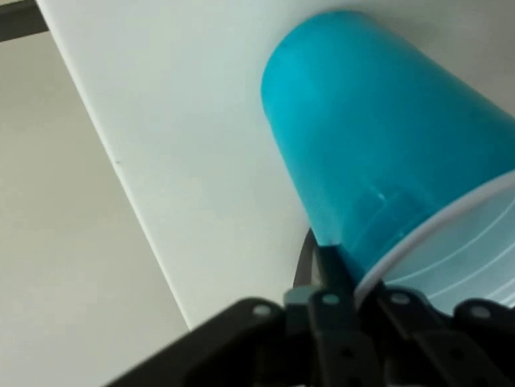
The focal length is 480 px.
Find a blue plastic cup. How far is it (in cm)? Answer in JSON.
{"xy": [460, 209], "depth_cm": 12.1}
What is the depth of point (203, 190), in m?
0.263
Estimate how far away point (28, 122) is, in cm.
80.6
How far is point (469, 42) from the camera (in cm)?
23.2
